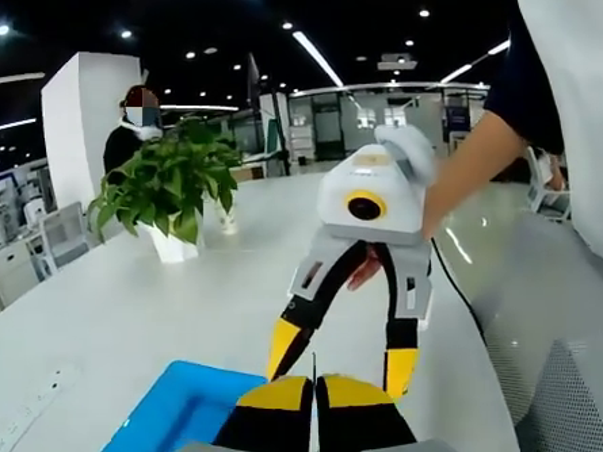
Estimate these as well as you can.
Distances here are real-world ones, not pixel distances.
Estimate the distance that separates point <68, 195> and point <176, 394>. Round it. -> Approx. 357 cm
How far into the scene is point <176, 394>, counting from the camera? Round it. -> Approx. 25 cm
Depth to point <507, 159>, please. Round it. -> Approx. 25 cm
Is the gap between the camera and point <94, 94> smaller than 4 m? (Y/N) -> Y
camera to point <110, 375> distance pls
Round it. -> Approx. 30 cm
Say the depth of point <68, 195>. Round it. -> Approx. 257 cm
